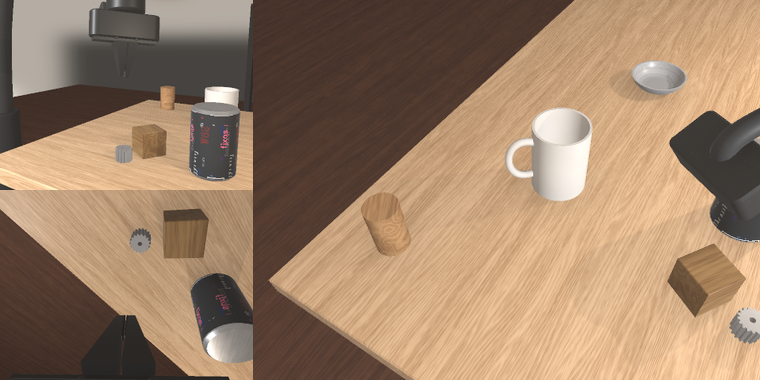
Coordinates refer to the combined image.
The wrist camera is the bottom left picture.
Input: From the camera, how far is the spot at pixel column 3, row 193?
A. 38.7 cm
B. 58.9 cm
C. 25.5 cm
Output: C
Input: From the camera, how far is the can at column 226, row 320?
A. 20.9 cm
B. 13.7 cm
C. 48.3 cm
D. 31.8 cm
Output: A
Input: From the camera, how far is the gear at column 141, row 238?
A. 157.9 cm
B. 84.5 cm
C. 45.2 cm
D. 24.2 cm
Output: D
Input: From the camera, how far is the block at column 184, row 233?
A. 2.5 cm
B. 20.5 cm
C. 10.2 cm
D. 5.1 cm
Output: B
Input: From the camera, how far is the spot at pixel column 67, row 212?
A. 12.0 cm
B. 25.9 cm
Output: B
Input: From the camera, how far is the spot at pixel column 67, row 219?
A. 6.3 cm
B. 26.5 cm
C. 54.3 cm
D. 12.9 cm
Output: B
